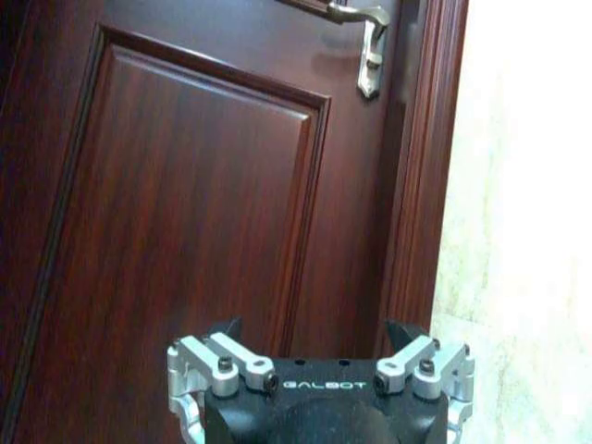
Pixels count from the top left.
How far away from the viewer does the spot at <60, 284> sit? Reply in plain English.
The scene depth at the spot at <60, 284> is 50.4 cm.
From the camera, how far is the spot at <19, 388>? Reply in plain English.
Measured from the camera, the spot at <19, 388> is 48.8 cm away.
What depth does the camera see the spot at <436, 314> at? Reply in plain English.
The depth of the spot at <436, 314> is 46.9 cm.
the depth at the spot at <135, 322>? Reply in plain English.
From where the picture was taken, the spot at <135, 322> is about 51.4 cm away.
Could you check if the spot at <474, 302> is closer to the camera than 37 cm?
No.
What's the spatial distance between the spot at <72, 131> and the spot at <135, 322>? Reply in plain English.
The distance of the spot at <72, 131> from the spot at <135, 322> is about 27.4 cm.
How far is it from the spot at <398, 213> over to the spot at <436, 314>? Reply in plain English.
The spot at <398, 213> and the spot at <436, 314> are 13.1 cm apart.
